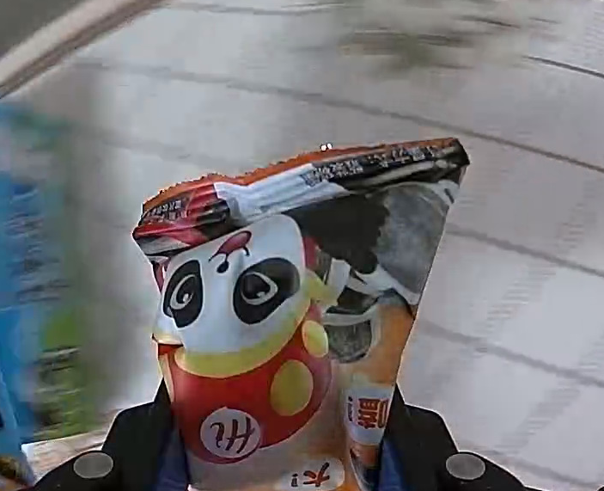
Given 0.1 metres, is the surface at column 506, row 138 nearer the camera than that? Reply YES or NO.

NO

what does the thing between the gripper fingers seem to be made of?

Thin, glossy plastic film

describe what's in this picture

A black gripper holds an upside-down snack bag with a cartoon panda on it, in front of a pale, blurry surface with dark lines.

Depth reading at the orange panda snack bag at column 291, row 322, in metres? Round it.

Around 0.09 metres

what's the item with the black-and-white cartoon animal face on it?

It's a packaged snack bag with a panda printed on it.

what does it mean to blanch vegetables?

Boil briefly, then chill in ice water

